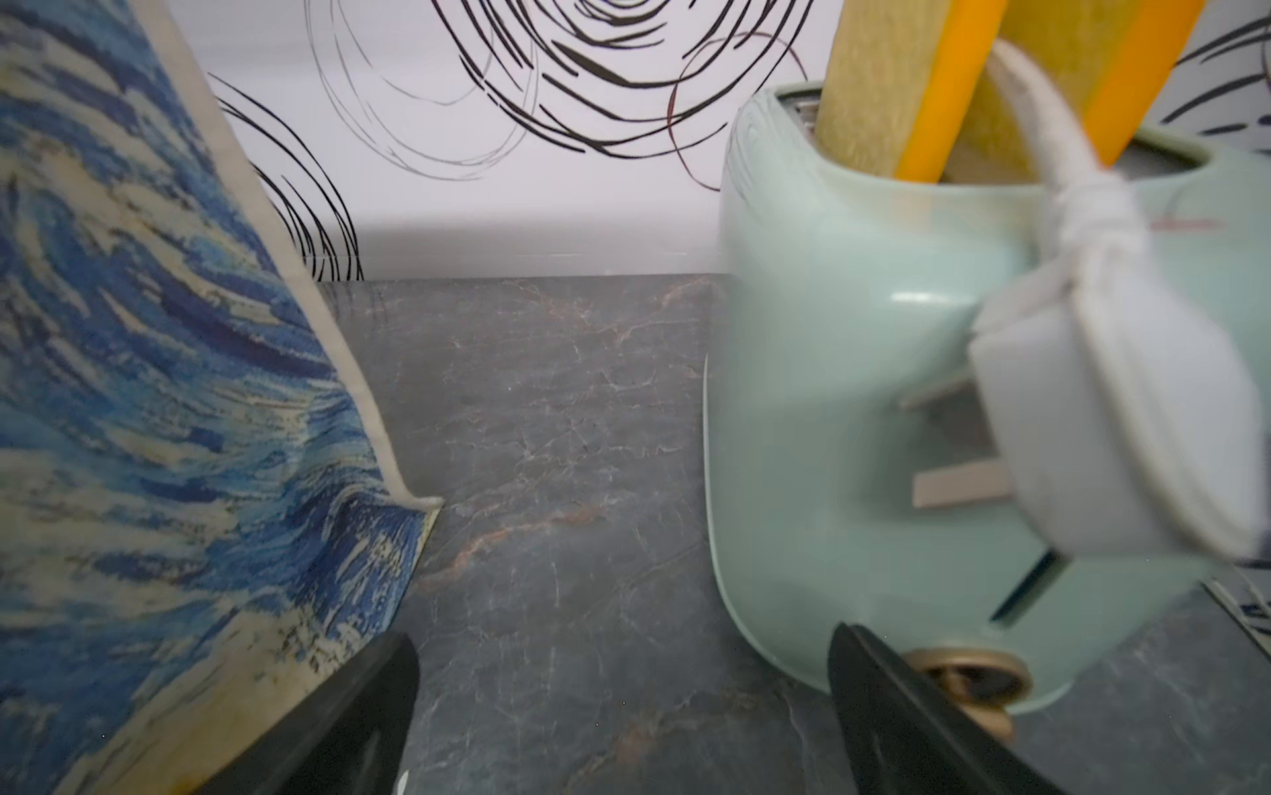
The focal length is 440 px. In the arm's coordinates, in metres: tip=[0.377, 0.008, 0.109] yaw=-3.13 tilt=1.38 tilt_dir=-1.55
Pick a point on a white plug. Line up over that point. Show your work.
White plug: pixel (1113, 425)
Spot straight below the gripper: (635, 792)
Error right in the image ≈ 0.058 m
Error up in the image ≈ -0.007 m, after correcting for the viewing angle (in raw pixels, the point is above the landing spot)
Image right, in the arm's axes = (cos(yaw), sin(yaw)) = (cos(-3.13), sin(-3.13)) = (-1.000, -0.012)
Image up, in the arm's axes = (-sin(yaw), cos(yaw)) = (0.012, -1.000)
Move = error right × image right + error up × image up = 0.058 × (-1.000, -0.012) + (-0.007) × (0.012, -1.000) = (-0.058, 0.006) m
Goal = tip + move = (0.377, 0.008) + (-0.058, 0.006) = (0.319, 0.014) m
Distance to move = √((-0.058)² + 0.006²) = 0.058 m
Lined up to begin with (within 0.02 m)? 0.058 ≥ 0.02, so no
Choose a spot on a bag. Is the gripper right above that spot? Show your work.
Bag: pixel (137, 379)
Spot straight below the gripper: (635, 792)
Error right in the image ≈ -0.129 m
Error up in the image ≈ 0.051 m
Image right, in the arm's axes = (cos(yaw), sin(yaw)) = (cos(-3.13), sin(-3.13)) = (-1.000, -0.012)
Image up, in the arm's axes = (-sin(yaw), cos(yaw)) = (0.012, -1.000)
Move = error right × image right + error up × image up = -0.129 × (-1.000, -0.012) + 0.051 × (0.012, -1.000) = (0.130, -0.049) m
Goal = tip + move = (0.377, 0.008) + (0.130, -0.049) = (0.507, -0.041) m
Distance to move = √(0.130² + (-0.049)²) = 0.139 m
Lined up (within 0.02 m)? 0.139 ≥ 0.02, so no
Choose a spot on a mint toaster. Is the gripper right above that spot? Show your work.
Mint toaster: pixel (858, 412)
Spot straight below the gripper: (635, 792)
Error right in the image ≈ 0.052 m
Error up in the image ≈ 0.030 m
Image right, in the arm's axes = (cos(yaw), sin(yaw)) = (cos(-3.13), sin(-3.13)) = (-1.000, -0.012)
Image up, in the arm's axes = (-sin(yaw), cos(yaw)) = (0.012, -1.000)
Move = error right × image right + error up × image up = 0.052 × (-1.000, -0.012) + 0.030 × (0.012, -1.000) = (-0.052, -0.031) m
Goal = tip + move = (0.377, 0.008) + (-0.052, -0.031) = (0.325, -0.023) m
Distance to move = √((-0.052)² + (-0.031)²) = 0.061 m
Lined up (within 0.02 m)? 0.061 ≥ 0.02, so no
